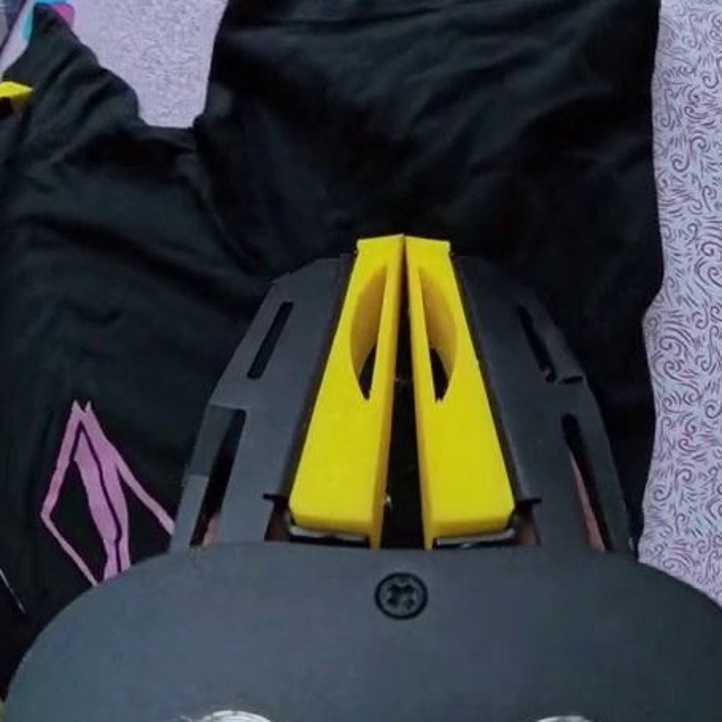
**Can you estimate how far the spot at (218, 61) is from the spot at (393, 100)? Answer in mm. A rough figure will do.**
122 mm

**Estimate depth: the spot at (283, 500). Answer in mm. A rough figure will do.**
69 mm

**please estimate depth for the spot at (218, 61)
Answer in mm. A rough figure will do.**
210 mm

**Guess how far the spot at (64, 342) is from the lens. Answer in mm. A rough figure will do.**
317 mm

